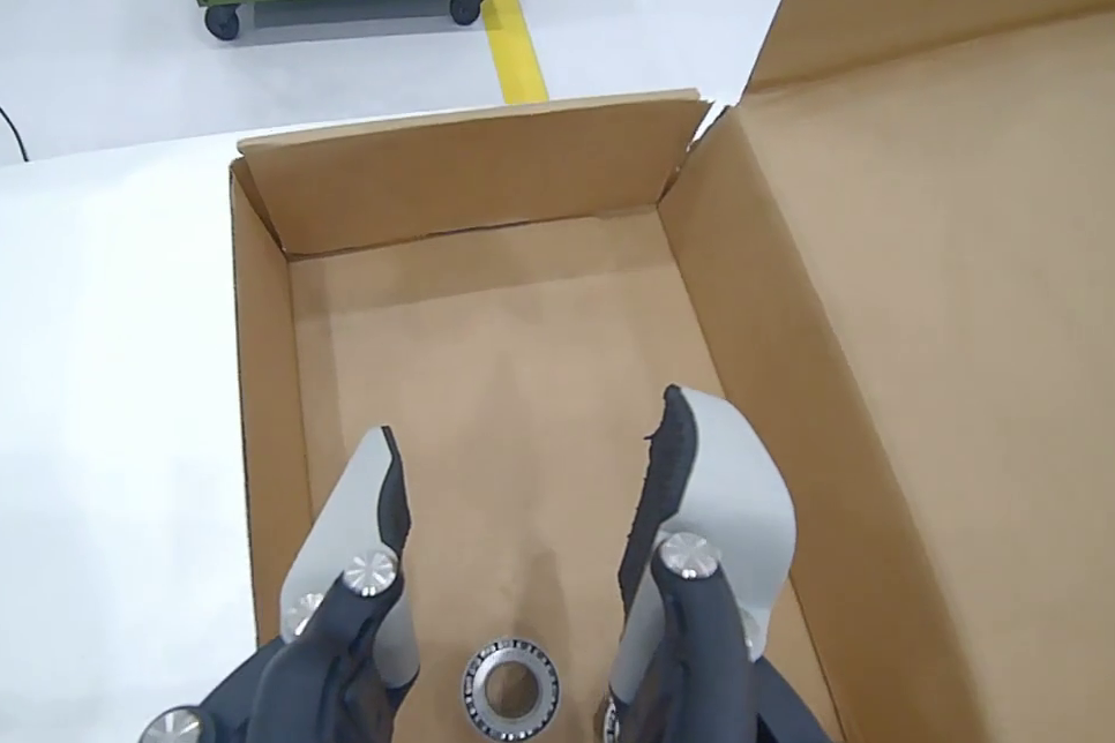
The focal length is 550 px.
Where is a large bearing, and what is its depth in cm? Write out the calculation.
Location: (513, 655)
Opposite edges: (511, 638), (511, 742)
Size in the image = 742 − 638 = 104 px
Actual size ≈ 3.7 cm
Distance = focal length × actual size / size in the image = 550 × 3.7 / 104 = 19.6 cm
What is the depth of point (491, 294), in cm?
27.3
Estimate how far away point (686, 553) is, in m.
0.09
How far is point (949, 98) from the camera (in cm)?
20.9
